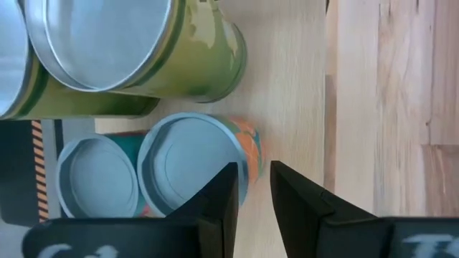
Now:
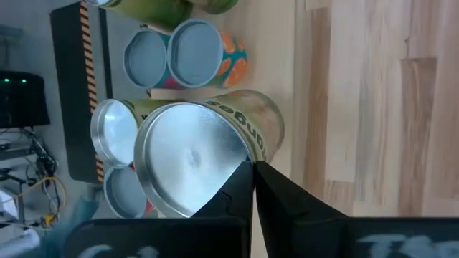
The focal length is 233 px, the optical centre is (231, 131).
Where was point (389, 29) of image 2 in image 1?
[407, 109]
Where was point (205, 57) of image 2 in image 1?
hidden
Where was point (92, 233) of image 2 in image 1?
on the gripper
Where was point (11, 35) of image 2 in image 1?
out of view
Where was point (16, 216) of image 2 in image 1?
out of view
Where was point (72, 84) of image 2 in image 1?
hidden
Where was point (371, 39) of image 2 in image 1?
[385, 117]
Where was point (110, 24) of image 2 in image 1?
hidden
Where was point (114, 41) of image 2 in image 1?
hidden
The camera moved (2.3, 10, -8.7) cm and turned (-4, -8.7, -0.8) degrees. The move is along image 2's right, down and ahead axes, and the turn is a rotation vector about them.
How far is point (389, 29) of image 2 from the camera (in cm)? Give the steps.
Match in image 1: (407, 109)
Lens distortion: small
With the camera's turn undone = (407, 109) rotated by (4, 8.7, 0.8) degrees = (473, 91)
Disparity in x = 473 - 389 = 84 px
Pixels from centre = 473 - 231 = 242 px
Depth = (focal length × move right - pixels from centre × move ahead) / disparity = (233 × 2.3 - 242 × (-8.7)) / 84 = (535.9 - (-2105.4)) / 84 = 2641.3 / 84 = 31.4 cm
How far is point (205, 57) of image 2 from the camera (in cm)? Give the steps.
Match in image 1: hidden, so can't triangulate
Depth by eye ≈ 21.8 cm
